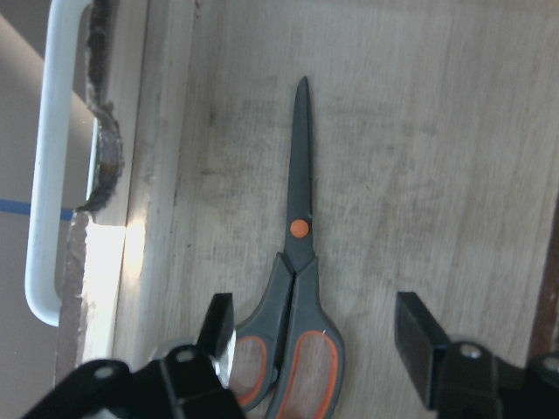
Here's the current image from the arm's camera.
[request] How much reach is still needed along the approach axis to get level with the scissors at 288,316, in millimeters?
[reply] 56
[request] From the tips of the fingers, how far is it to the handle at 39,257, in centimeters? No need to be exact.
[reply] 13
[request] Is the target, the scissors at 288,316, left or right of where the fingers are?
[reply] left
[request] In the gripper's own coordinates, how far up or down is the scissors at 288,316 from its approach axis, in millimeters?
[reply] 32 down
